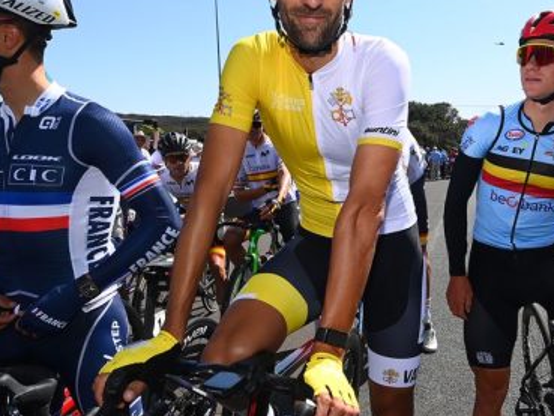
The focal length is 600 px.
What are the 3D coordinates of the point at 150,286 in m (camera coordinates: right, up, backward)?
(-1.05, -0.67, -5.47)

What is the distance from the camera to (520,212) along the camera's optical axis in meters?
3.05

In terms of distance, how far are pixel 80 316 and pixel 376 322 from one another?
121cm

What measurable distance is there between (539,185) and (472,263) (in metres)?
0.58

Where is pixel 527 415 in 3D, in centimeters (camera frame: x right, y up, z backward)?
(153, -126, -352)

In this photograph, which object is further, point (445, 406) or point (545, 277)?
point (445, 406)

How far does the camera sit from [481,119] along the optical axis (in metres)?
3.23

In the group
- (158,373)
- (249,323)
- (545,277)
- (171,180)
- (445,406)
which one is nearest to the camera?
(158,373)

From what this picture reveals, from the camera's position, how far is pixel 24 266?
106 inches

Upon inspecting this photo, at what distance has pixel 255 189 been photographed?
7217mm

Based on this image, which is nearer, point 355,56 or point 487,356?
point 355,56

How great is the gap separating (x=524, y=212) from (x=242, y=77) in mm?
1656

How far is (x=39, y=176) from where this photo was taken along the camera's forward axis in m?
2.57

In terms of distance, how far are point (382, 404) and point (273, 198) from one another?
4.68 m

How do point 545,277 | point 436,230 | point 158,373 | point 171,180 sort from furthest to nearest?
point 436,230 → point 171,180 → point 545,277 → point 158,373

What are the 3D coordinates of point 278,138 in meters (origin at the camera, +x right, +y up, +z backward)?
(0.02, 0.31, -2.68)

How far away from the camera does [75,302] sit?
7.83 feet

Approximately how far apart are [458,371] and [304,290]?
3395 millimetres

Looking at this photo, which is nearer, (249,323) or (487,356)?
(249,323)

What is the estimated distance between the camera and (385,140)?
2.16m

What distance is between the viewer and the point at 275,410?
8.02 ft

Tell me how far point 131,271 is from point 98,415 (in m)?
0.80

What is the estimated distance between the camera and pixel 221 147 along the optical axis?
92.9 inches
